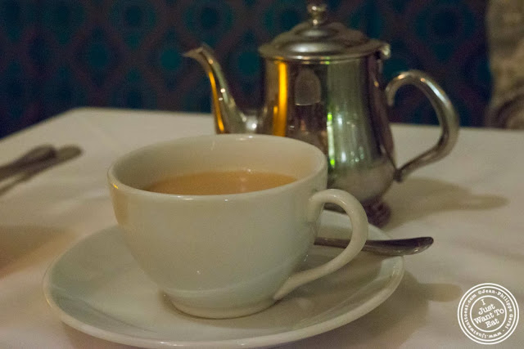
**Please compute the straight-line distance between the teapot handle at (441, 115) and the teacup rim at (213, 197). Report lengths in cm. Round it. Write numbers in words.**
nineteen centimetres

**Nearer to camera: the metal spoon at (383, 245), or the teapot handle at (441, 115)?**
the metal spoon

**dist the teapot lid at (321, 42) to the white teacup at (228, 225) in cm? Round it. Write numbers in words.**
fifteen centimetres

